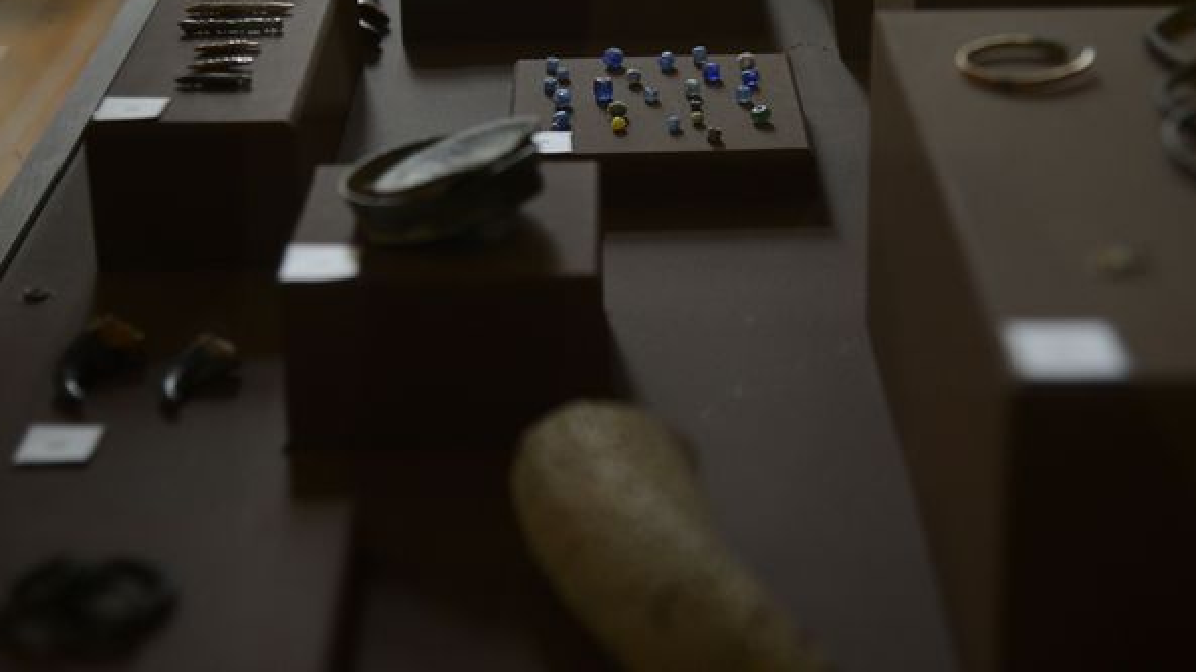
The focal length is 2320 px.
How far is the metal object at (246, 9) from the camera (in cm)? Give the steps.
Edges: (184, 11), (294, 9)
True size ≈ 6.0 cm
Size in pixels = √((294 - 184)² + (11 - 9)²) = 110 px
Distance = focal length × true size / size in pixels = 2320 × 6.0 / 110 = 126.5 cm
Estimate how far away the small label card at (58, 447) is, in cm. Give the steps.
Edges: (18, 444), (99, 444)
True size ≈ 2.8 cm
Size in pixels = 99 - 18 = 81 px
Distance = focal length × true size / size in pixels = 2320 × 2.8 / 81 = 80.2 cm
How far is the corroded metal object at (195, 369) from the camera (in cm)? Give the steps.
Edges: (160, 389), (240, 359)
True size ≈ 3.7 cm
Size in pixels = √((240 - 160)² + (389 - 359)²) = 85 px
Distance = focal length × true size / size in pixels = 2320 × 3.7 / 85 = 101.0 cm
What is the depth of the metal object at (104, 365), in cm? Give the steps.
Edges: (55, 391), (144, 334)
True size ≈ 4.5 cm
Size in pixels = √((144 - 55)² + (391 - 334)²) = 106 px
Distance = focal length × true size / size in pixels = 2320 × 4.5 / 106 = 98.5 cm
